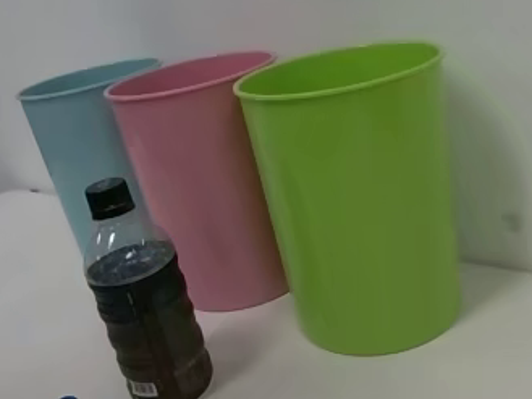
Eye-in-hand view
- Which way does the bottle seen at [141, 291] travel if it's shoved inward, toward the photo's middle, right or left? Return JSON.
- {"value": "right"}
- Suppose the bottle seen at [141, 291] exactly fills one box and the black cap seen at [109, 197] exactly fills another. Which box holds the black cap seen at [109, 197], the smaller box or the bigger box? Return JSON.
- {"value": "the smaller box"}
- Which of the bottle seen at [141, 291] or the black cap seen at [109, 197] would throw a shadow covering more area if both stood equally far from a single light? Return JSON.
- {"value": "the bottle"}
